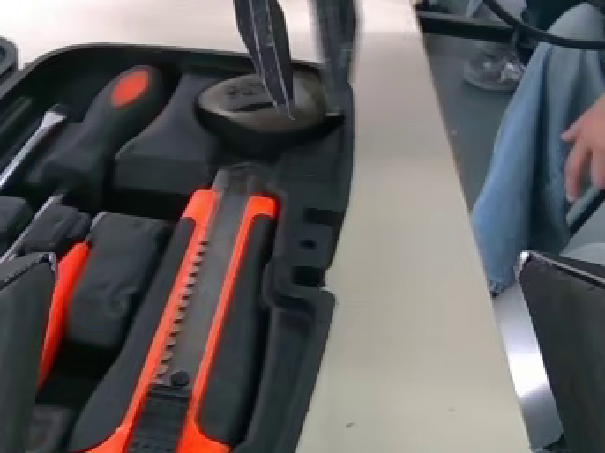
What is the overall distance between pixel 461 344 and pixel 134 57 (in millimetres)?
188

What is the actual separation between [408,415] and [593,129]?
0.648 m

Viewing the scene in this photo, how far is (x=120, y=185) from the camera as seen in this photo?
0.789ft

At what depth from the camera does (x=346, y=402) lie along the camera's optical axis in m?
0.193

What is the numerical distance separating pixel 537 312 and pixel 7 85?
24.1cm

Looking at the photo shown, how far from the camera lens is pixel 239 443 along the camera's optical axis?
161 mm

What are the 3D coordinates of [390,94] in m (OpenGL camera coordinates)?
(0.041, 0.063, -0.339)

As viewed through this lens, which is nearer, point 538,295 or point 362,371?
point 538,295

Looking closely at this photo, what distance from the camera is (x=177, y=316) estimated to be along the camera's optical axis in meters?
0.188

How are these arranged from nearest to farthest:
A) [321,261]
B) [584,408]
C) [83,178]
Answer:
[584,408]
[321,261]
[83,178]

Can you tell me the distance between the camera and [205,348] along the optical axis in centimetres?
18.0

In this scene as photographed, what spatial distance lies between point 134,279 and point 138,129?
0.085 metres

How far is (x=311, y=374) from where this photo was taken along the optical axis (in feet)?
0.546

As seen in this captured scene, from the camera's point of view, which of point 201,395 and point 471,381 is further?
point 471,381

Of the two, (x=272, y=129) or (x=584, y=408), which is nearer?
(x=584, y=408)

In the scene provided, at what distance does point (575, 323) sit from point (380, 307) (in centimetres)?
13.6

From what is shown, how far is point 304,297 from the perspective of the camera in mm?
182

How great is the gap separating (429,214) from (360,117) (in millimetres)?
74

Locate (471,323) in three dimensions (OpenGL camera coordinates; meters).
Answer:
(0.052, -0.030, -0.220)

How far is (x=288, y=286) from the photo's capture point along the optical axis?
0.607ft

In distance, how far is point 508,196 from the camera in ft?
3.268

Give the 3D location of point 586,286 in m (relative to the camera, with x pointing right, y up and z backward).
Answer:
(0.034, -0.007, -0.088)

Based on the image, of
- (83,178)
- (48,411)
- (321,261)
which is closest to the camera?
(48,411)
